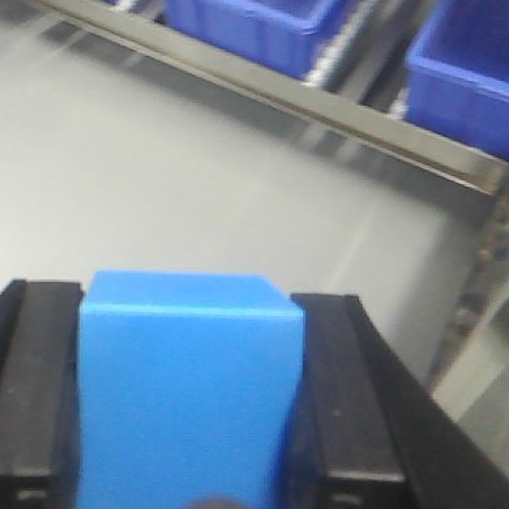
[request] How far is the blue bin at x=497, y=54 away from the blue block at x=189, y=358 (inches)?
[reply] Best guess: 54.8 in.
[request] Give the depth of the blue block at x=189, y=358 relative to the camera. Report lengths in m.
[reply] That's 0.092 m.
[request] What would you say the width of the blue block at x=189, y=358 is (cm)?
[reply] 3.1 cm wide.
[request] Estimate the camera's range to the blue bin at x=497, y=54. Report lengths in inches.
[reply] Estimated at 50.5 in.
